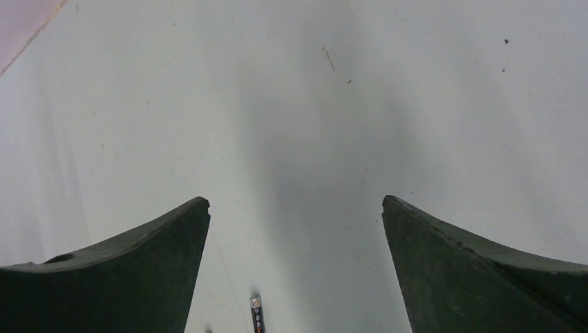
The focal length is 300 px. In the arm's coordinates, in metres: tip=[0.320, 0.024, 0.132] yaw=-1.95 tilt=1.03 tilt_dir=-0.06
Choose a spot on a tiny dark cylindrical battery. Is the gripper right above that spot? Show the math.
Tiny dark cylindrical battery: pixel (256, 300)
Where the gripper would land: (359, 196)
Gap right in the picture ≈ -0.105 m
Gap up in the picture ≈ -0.103 m
Picture right, in the arm's axes = (cos(yaw), sin(yaw)) = (cos(-1.95), sin(-1.95)) = (-0.370, -0.929)
Picture up, in the arm's axes = (-sin(yaw), cos(yaw)) = (0.929, -0.370)
Move = gap right × picture right + gap up × picture up = -0.105 × (-0.370, -0.929) + (-0.103) × (0.929, -0.370) = (-0.057, 0.136) m
Target = tip + move = (0.320, 0.024) + (-0.057, 0.136) = (0.263, 0.160) m
Length of the move = √((-0.057)² + 0.136²) = 0.147 m
Lined up (within 0.02 m)? 0.147 ≥ 0.02, so no
